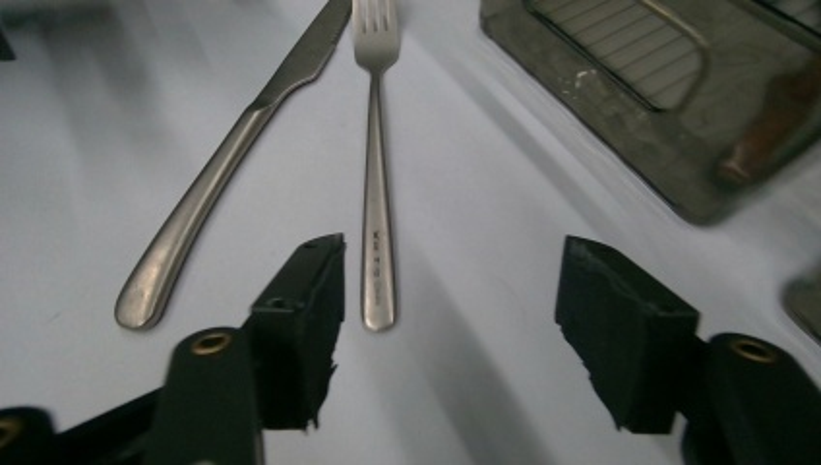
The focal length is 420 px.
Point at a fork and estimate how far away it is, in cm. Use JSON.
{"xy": [374, 24], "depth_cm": 22.7}
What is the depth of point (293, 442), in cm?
13.7
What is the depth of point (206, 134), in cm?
20.3
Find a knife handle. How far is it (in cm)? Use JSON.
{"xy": [150, 285], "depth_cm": 16.4}
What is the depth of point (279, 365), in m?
0.07
